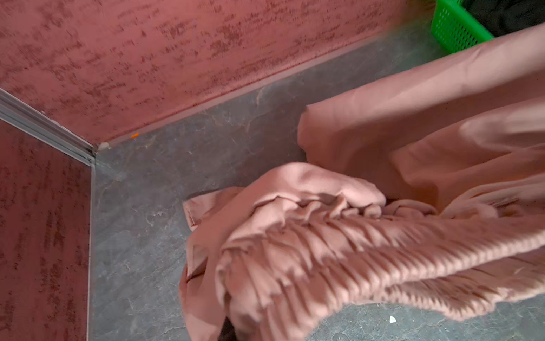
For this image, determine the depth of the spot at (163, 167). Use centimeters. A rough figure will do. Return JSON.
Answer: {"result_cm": 51}
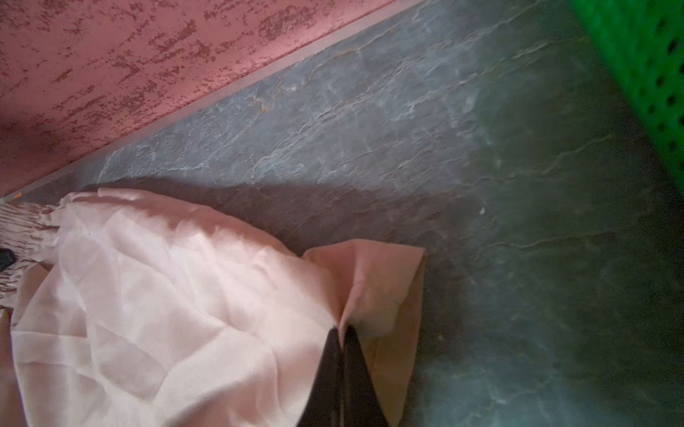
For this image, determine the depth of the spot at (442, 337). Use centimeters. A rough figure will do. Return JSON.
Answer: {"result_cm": 12}
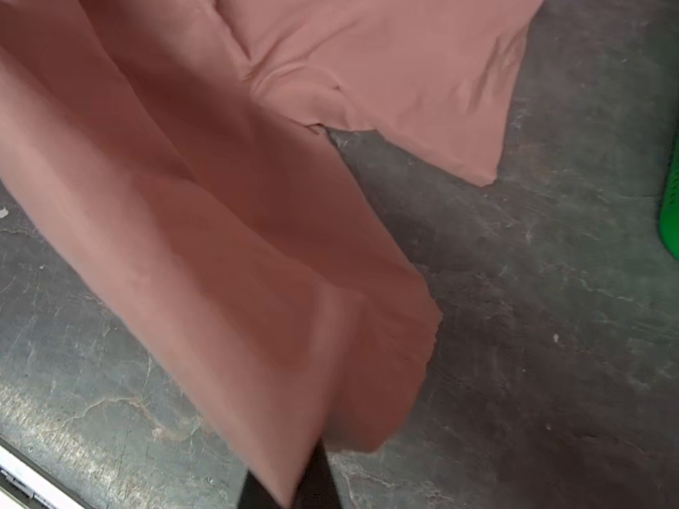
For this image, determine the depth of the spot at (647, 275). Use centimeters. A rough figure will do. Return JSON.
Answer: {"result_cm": 42}
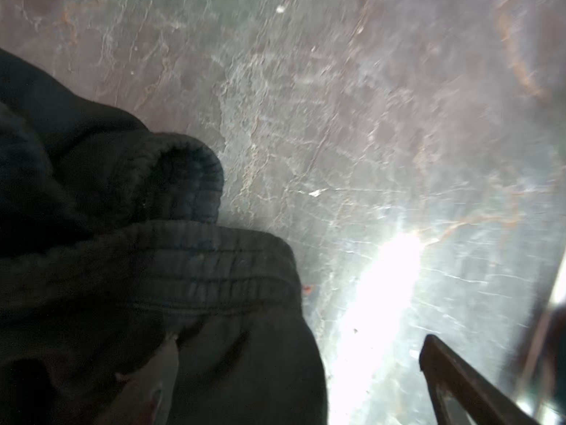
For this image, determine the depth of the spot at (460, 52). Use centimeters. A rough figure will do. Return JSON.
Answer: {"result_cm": 19}
